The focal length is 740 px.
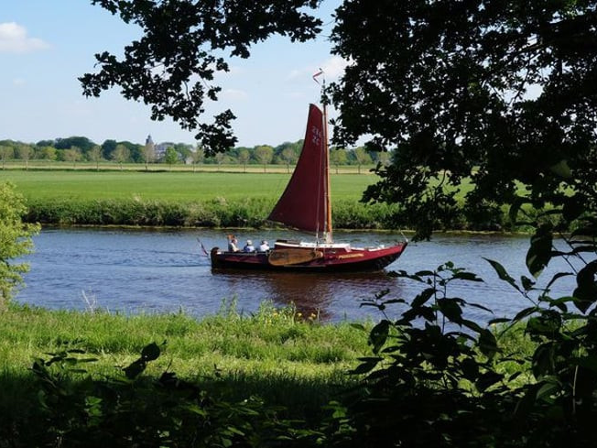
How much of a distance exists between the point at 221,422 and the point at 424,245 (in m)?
33.1

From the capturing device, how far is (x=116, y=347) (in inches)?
345

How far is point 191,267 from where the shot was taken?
3059 centimetres

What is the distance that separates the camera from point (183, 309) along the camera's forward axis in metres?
21.1

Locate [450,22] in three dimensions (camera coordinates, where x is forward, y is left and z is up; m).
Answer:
(6.32, -1.29, 1.72)

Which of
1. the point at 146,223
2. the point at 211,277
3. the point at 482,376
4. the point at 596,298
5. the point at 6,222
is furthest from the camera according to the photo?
the point at 146,223

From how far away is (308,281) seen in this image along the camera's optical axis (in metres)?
28.5

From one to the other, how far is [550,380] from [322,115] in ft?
95.4

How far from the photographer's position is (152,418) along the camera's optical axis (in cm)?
300

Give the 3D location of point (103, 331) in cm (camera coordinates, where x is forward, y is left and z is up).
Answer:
(997, 262, -144)

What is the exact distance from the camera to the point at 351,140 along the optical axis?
669cm

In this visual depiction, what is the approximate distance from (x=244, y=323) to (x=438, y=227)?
18.4 feet

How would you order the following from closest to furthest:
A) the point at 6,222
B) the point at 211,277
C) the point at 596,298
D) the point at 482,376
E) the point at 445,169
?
the point at 596,298 < the point at 482,376 < the point at 445,169 < the point at 6,222 < the point at 211,277

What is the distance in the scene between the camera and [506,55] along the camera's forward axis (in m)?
6.54

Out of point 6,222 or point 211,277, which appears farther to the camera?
point 211,277

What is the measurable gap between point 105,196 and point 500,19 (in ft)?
158

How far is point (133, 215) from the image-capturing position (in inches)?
1775

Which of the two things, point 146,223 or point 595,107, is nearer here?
point 595,107

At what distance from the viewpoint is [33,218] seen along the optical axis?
154 ft

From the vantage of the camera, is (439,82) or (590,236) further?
(439,82)

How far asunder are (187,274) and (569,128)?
23535 millimetres

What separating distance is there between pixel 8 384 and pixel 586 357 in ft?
16.6

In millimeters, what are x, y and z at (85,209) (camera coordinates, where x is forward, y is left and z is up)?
(46072, 13207, 908)
